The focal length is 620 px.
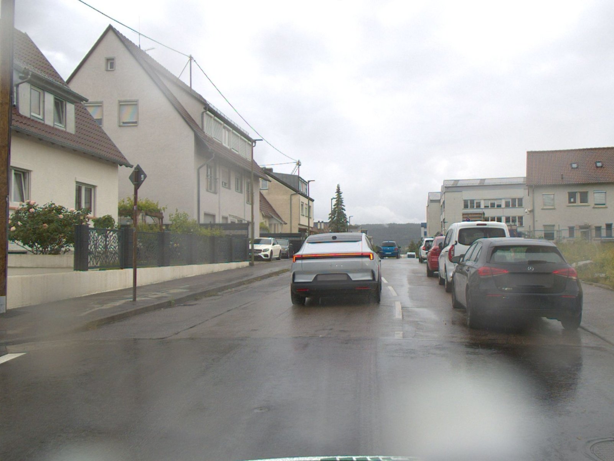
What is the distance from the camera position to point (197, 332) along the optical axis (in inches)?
403

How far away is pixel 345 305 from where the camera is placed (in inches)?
499

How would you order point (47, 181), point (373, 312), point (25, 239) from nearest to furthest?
point (373, 312), point (25, 239), point (47, 181)

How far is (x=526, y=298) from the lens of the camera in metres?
9.38

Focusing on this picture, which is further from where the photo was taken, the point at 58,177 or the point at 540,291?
the point at 58,177

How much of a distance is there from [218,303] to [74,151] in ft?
35.3

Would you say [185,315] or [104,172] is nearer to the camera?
[185,315]

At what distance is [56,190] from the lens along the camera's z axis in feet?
71.4

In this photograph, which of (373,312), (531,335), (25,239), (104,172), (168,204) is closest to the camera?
(531,335)

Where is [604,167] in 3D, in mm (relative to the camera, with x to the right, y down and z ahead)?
(30795, -6216, 62734)

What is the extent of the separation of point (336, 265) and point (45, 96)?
1380 centimetres

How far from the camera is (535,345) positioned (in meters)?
9.24

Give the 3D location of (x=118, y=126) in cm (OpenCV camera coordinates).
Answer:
(-1055, -553, 3528)

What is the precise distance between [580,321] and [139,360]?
21.7 feet

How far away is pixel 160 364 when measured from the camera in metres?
7.42

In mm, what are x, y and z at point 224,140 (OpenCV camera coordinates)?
(-5377, -5627, 40729)

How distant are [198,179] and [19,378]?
75.2 ft

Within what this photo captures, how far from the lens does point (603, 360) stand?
7435mm

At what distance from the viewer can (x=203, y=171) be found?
35836mm

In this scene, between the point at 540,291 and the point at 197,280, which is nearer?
the point at 540,291

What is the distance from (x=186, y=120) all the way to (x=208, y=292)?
18832 millimetres

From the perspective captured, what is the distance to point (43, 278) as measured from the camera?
13684 millimetres

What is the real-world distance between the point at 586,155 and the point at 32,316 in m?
64.9
